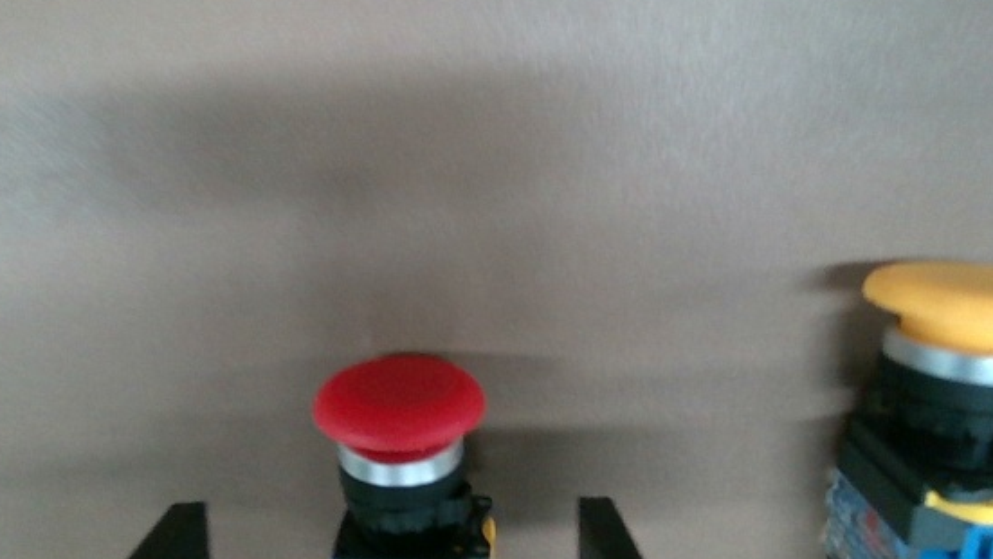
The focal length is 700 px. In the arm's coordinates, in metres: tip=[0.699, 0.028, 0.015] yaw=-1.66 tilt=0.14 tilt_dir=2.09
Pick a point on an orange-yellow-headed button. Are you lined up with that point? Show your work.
Orange-yellow-headed button: pixel (952, 305)
Spot straight below the gripper: (392, 518)
Offset right in the picture: about 0.113 m
Offset up in the picture: about 0.055 m
Picture right, in the arm's axes = (cos(yaw), sin(yaw)) = (cos(-1.66), sin(-1.66)) = (-0.089, -0.996)
Picture up, in the arm's axes = (-sin(yaw), cos(yaw)) = (0.996, -0.089)
Move = offset right * picture right + offset up * picture up = 0.113 * (-0.089, -0.996) + 0.055 * (0.996, -0.089) = (0.045, -0.117) m
Target = tip + move = (0.699, 0.028) + (0.045, -0.117) = (0.744, -0.089) m
Distance to move = sqrt(0.045^2 + (-0.117)^2) = 0.125 m
Lined up (within 0.02 m)? 0.125 >= 0.02, so no
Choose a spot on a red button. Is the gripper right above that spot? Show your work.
Red button: pixel (395, 406)
Spot straight below the gripper: (392, 518)
Offset right in the picture: about 0.002 m
Offset up in the picture: about 0.030 m
Picture right, in the arm's axes = (cos(yaw), sin(yaw)) = (cos(-1.66), sin(-1.66)) = (-0.089, -0.996)
Picture up, in the arm's axes = (-sin(yaw), cos(yaw)) = (0.996, -0.089)
Move = offset right * picture right + offset up * picture up = 0.002 * (-0.089, -0.996) + 0.030 * (0.996, -0.089) = (0.030, -0.005) m
Target = tip + move = (0.699, 0.028) + (0.030, -0.005) = (0.729, 0.023) m
Distance to move = sqrt(0.030^2 + (-0.005)^2) = 0.030 m
Lined up (within 0.02 m)? 0.030 >= 0.02, so no
